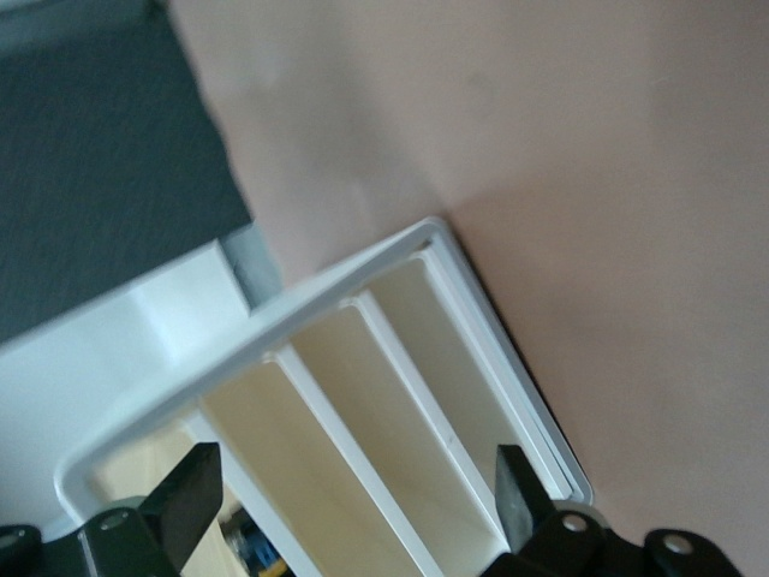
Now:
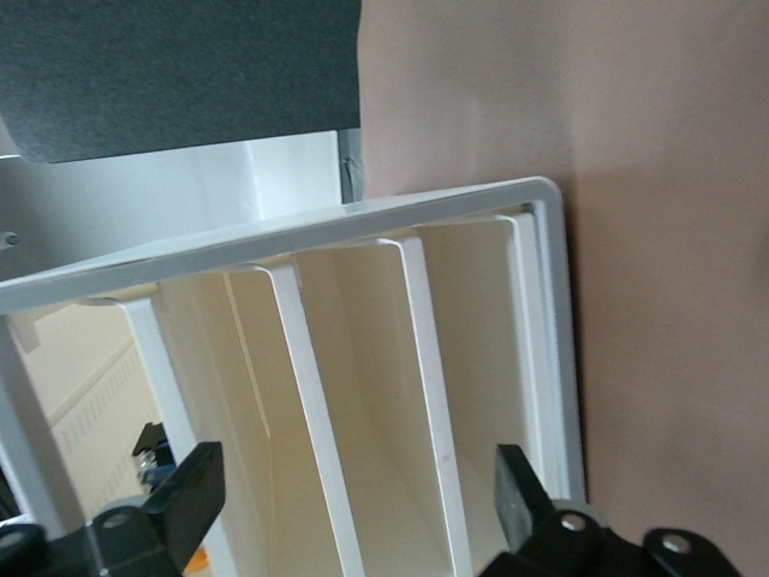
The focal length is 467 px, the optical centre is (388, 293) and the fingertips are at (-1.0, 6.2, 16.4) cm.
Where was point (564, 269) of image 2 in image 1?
[471, 275]
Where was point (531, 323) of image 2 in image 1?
[466, 322]
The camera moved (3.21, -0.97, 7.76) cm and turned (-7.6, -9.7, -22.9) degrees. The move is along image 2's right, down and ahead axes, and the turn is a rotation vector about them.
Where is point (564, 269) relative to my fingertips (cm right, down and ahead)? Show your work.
In image 1: (471, 275)
Lens distortion: small
Corrected for the turn = (471, 275) rotated by (7.6, 9.7, 22.9) degrees = (568, 264)
Shift in y = 264 - 269 = -5 px, too small to triangulate
Estimated depth ~ 26.1 cm
Right of the camera = (x - centre x) * depth / focal length = (564 - 388) * 26.1 / 467 = 9.8 cm
Down from the camera = (y - centre y) * depth / focal length = (269 - 293) * 26.1 / 467 = -1.3 cm
From the fingertips = (right, down, depth) - fingertips = (9.8, -1.3, 26.1) - (-1.0, 6.2, 16.4) = (10.8, -7.5, 9.7) cm
Is that point where the fingertips would close? no
